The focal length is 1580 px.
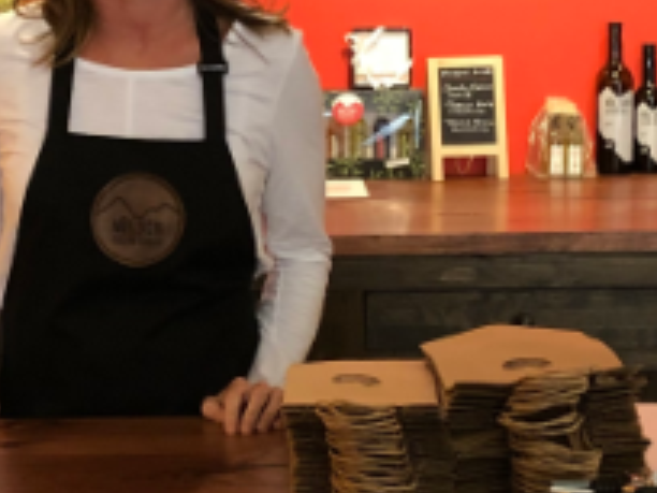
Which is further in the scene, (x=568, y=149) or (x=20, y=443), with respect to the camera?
(x=568, y=149)

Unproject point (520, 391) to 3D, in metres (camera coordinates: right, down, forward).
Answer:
(0.18, 0.14, 1.57)

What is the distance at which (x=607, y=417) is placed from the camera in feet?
5.24

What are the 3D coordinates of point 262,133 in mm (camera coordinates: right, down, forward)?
(-94, -160, 2242)

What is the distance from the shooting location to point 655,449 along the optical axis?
1.87m

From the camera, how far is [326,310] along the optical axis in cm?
323

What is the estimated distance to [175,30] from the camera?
226 centimetres

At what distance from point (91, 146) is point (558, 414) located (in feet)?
2.88

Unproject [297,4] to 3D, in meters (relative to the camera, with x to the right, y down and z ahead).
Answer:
(-0.08, -0.60, 3.92)

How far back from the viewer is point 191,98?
222 centimetres

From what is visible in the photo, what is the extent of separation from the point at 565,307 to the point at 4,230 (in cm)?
139

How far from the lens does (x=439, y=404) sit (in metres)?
1.60

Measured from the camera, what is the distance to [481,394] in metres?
1.60

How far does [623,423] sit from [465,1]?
246 centimetres

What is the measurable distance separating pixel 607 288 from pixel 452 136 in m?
0.79

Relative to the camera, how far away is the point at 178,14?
2.26 metres

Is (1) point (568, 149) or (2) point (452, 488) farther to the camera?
(1) point (568, 149)

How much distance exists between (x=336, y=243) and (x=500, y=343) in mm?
1470

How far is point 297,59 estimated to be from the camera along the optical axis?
7.47 feet

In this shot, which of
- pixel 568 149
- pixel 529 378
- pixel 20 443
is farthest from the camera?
pixel 568 149

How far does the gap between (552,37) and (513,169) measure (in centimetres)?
34

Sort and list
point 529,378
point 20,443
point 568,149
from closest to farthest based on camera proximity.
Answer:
point 529,378
point 20,443
point 568,149
